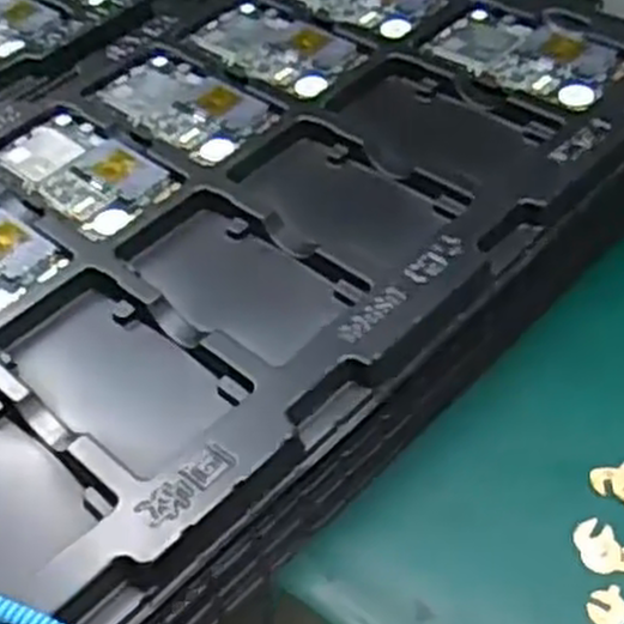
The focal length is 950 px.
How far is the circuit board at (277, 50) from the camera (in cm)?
62.9
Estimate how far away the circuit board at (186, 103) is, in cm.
59.6
